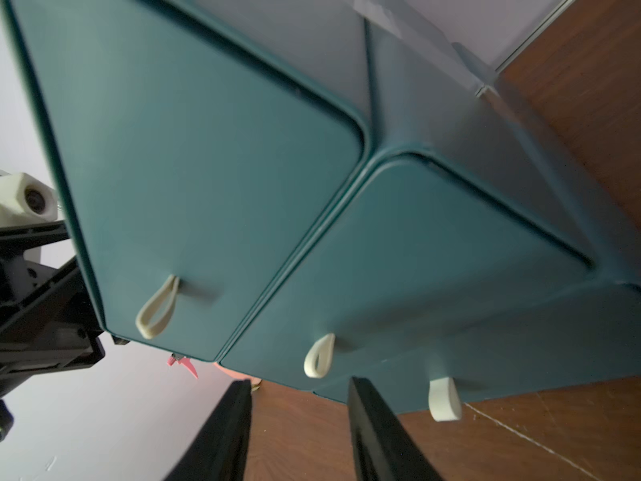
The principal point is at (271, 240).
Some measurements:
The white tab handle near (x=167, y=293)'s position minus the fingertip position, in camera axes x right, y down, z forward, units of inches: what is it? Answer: (-1.8, -1.2, 0.4)
